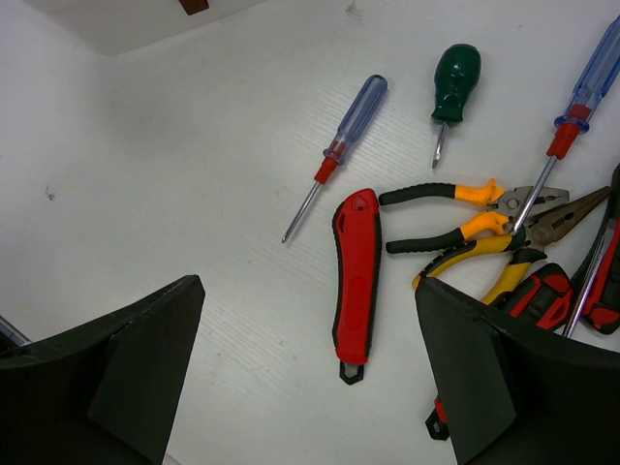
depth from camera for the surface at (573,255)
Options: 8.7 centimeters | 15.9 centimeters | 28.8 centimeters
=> 28.8 centimeters
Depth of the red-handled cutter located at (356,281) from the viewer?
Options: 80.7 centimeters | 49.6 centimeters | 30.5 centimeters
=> 30.5 centimeters
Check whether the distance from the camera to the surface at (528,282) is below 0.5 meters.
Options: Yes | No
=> Yes
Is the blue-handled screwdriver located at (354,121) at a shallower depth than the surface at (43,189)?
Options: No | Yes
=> Yes
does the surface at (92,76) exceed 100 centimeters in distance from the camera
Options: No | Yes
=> No
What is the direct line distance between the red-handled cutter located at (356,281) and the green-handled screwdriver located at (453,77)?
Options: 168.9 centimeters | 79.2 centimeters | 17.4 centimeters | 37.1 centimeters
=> 17.4 centimeters
